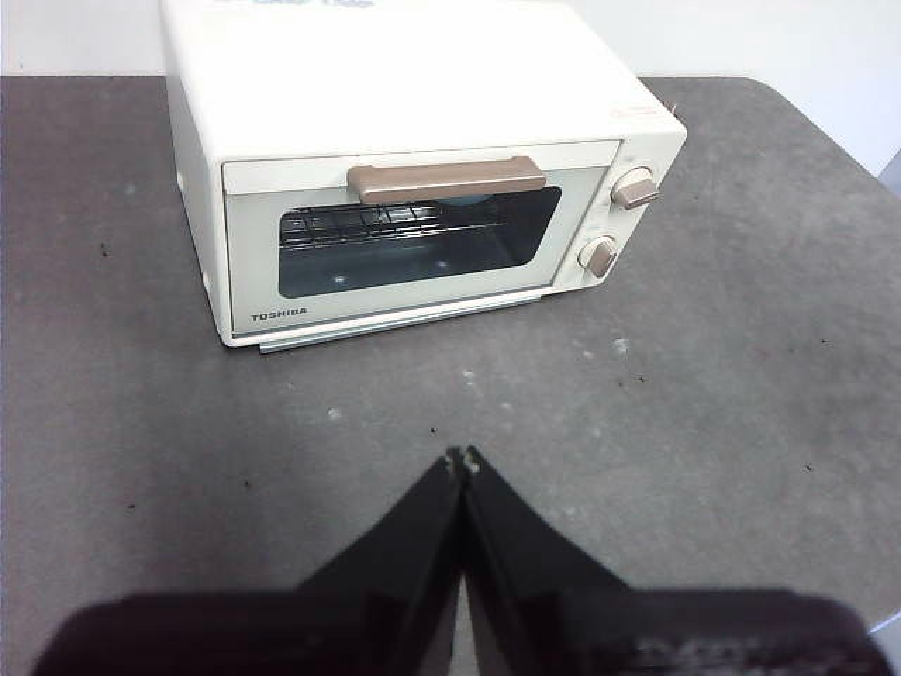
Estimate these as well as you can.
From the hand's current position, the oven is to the left.
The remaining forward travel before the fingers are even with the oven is 32.4 centimetres.
